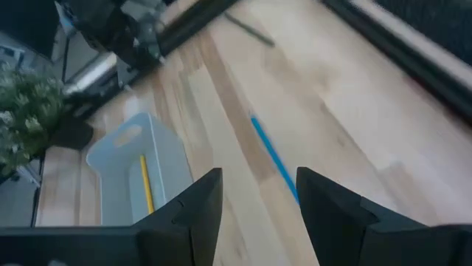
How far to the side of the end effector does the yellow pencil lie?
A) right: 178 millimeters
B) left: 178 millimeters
B) left: 178 millimeters
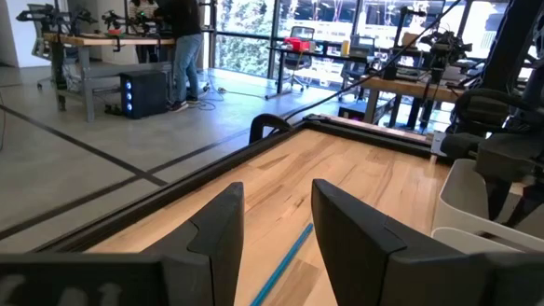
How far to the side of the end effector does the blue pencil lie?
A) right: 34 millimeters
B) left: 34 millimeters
A) right: 34 millimeters
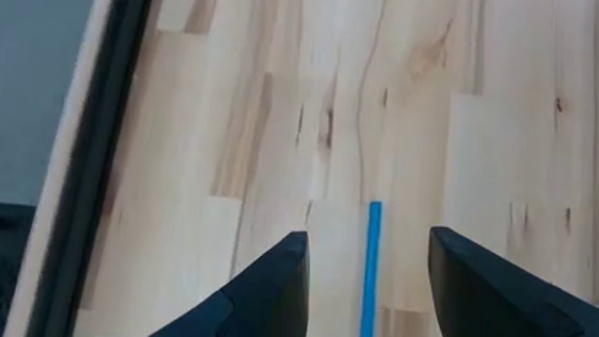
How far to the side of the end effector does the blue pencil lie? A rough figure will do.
Right: 17 millimeters
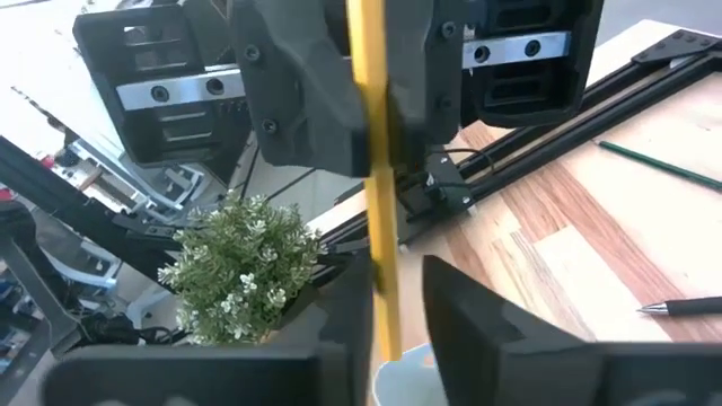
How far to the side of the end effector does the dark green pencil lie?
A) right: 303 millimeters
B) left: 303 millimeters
A) right: 303 millimeters
